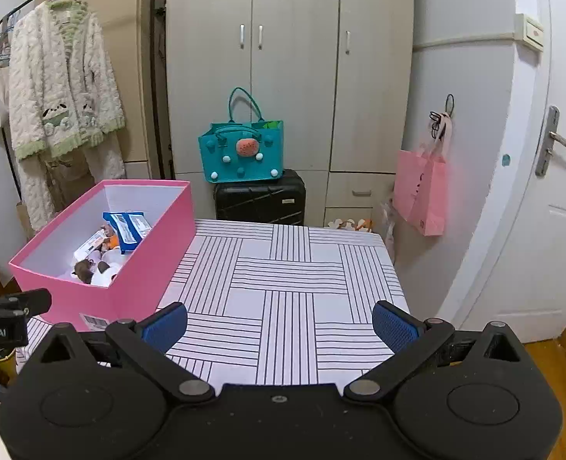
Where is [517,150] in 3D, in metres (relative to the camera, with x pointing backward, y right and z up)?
(-0.574, 0.642, 0.223)

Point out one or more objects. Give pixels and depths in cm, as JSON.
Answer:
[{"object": "white plush", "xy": [103, 275], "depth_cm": 31.1}, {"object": "striped cloth", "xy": [291, 281], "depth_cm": 43.3}, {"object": "blue packet", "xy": [128, 226], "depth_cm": 42.1}, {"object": "pink box", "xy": [148, 265], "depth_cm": 33.5}]

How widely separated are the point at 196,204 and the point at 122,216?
0.862 m

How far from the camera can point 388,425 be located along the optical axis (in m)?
0.044

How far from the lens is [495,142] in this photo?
60.3cm

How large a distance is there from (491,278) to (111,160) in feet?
5.363

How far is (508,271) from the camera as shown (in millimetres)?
766

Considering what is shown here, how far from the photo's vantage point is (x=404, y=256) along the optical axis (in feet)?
3.967

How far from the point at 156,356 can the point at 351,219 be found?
1.399 meters

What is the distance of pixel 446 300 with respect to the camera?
0.858m

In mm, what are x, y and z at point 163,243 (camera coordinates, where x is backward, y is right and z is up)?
(-378, -167, -18)

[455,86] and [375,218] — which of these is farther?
[375,218]

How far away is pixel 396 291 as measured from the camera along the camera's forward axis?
0.422 m

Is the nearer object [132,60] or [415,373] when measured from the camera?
[415,373]

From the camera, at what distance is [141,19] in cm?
91.7

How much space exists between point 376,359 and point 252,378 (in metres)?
0.151

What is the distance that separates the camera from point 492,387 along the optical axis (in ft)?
0.152

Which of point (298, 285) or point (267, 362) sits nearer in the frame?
point (267, 362)
